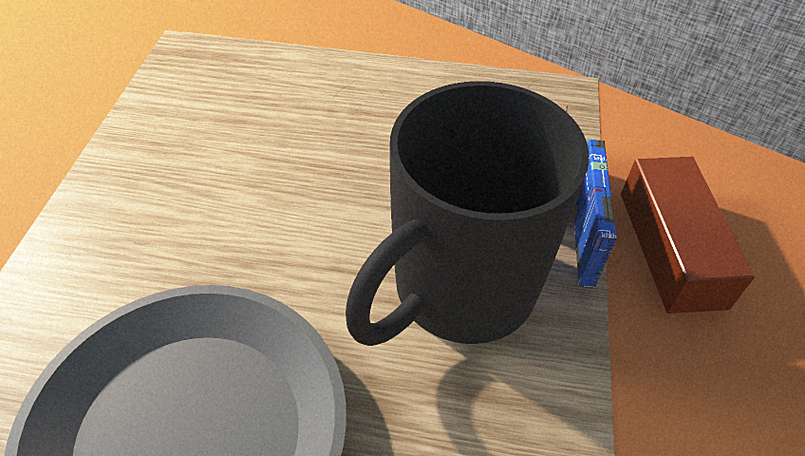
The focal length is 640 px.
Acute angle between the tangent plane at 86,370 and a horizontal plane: 38 degrees
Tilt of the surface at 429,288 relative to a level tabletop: 88 degrees
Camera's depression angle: 51 degrees
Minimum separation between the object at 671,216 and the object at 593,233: 2.1 cm
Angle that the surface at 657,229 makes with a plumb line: 0 degrees
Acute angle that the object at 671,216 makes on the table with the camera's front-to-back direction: 5 degrees
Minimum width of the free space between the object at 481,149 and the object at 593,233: 2.0 cm
